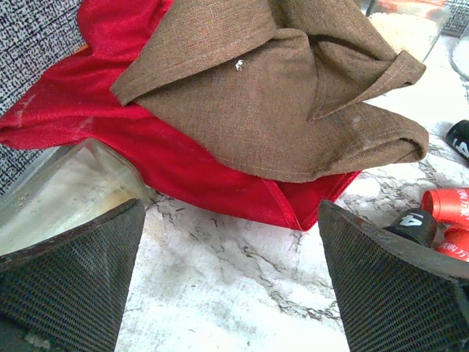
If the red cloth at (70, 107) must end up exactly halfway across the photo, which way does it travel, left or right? Right.
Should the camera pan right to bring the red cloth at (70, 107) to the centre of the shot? No.
